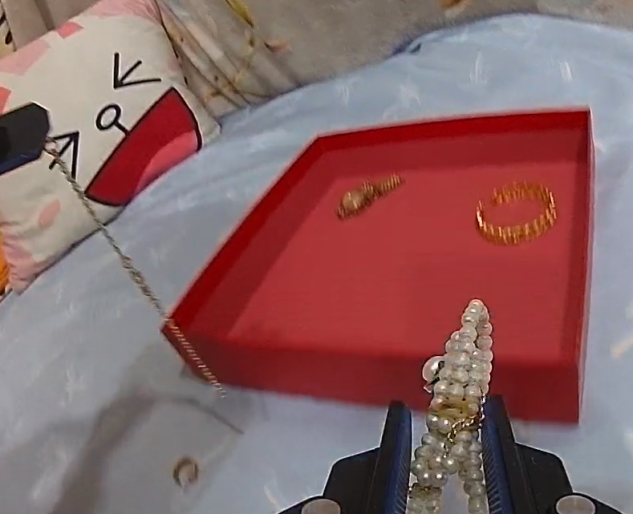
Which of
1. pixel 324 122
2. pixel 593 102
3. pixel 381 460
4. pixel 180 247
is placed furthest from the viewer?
pixel 324 122

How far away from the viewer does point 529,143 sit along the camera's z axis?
14.15 inches

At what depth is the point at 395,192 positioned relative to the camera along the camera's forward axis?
412 millimetres

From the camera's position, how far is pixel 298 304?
34.9 cm

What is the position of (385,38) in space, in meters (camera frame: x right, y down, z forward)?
(0.073, -0.273, 0.575)

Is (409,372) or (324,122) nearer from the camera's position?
(409,372)

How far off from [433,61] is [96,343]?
1.469 feet

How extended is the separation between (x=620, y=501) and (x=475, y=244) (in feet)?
0.654

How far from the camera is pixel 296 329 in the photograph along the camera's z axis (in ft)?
1.076

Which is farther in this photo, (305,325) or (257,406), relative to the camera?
(305,325)

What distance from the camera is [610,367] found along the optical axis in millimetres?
209

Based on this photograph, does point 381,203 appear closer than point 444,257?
No

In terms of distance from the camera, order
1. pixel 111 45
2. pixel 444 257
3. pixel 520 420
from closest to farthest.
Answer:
pixel 520 420
pixel 444 257
pixel 111 45

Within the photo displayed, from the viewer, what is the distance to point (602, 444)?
18.1 centimetres

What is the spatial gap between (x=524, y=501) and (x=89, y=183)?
659mm

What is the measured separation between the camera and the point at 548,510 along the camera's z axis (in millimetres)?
66

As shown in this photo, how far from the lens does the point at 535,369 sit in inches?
7.06

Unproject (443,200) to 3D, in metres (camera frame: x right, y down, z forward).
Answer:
(0.098, -0.044, 0.377)

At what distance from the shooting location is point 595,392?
20.3cm

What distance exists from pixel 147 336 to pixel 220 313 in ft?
0.309

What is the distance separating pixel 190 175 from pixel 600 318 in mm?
506

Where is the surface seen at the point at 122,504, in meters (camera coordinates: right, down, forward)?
(-0.131, 0.147, 0.268)

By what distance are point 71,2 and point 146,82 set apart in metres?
0.287
